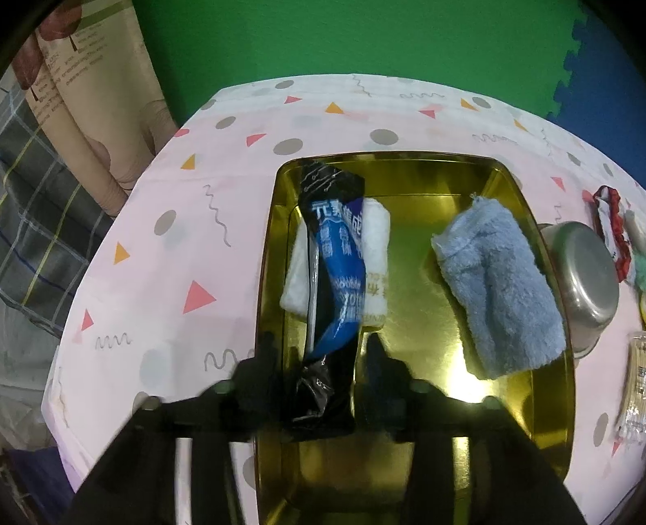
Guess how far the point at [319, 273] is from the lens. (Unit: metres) About 0.125 metres.
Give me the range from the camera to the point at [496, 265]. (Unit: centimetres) About 12.5 centimetres.
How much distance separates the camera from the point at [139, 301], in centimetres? About 18.5 centimetres.
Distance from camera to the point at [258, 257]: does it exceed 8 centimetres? Yes.
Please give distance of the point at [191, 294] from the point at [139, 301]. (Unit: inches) About 2.5 inches.
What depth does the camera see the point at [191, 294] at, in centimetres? About 18.2 centimetres.
